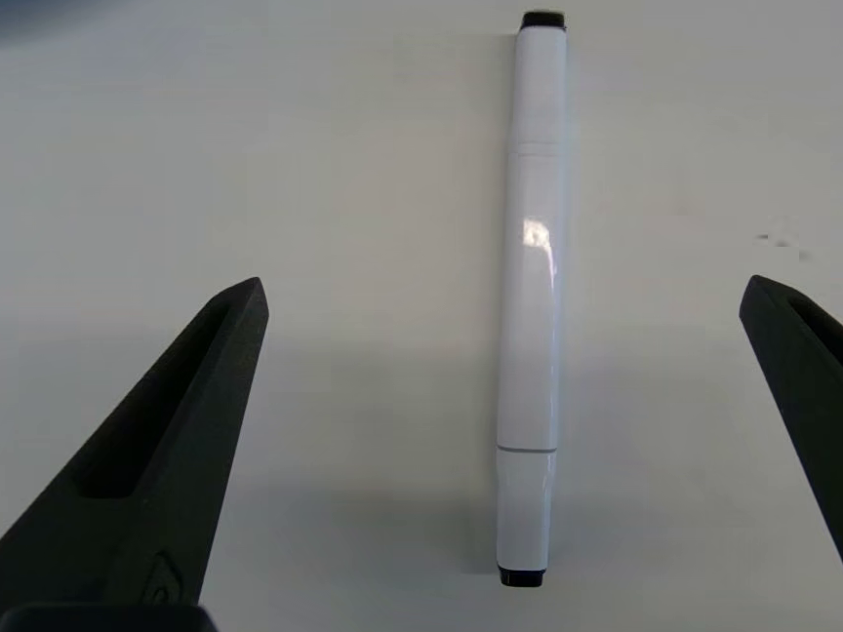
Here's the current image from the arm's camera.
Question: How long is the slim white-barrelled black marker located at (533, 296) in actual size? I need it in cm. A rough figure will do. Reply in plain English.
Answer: close to 16 cm

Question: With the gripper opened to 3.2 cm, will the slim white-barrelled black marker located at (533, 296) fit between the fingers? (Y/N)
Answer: Y

